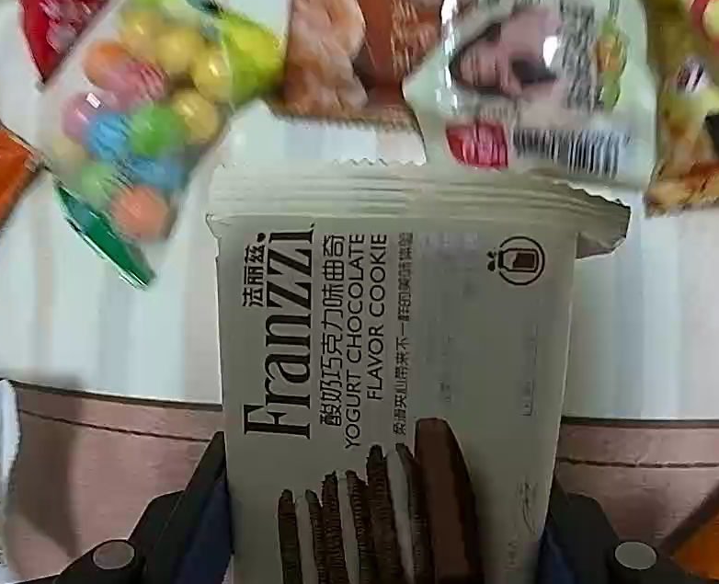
sensor-to-spot at pixel <74, 329> distance (inches)	9
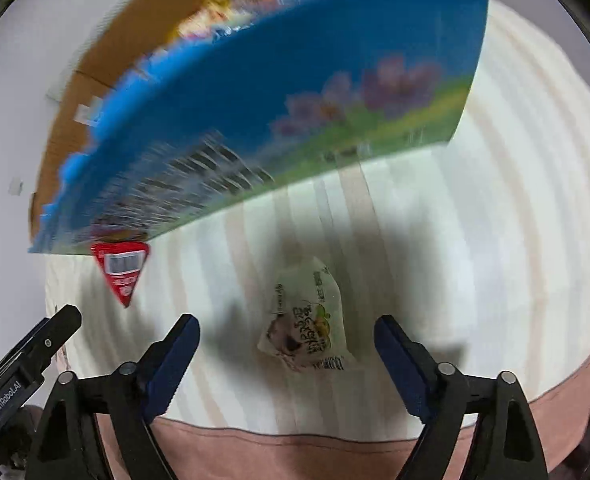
sensor-to-spot at pixel <349, 150> distance (inches)	5
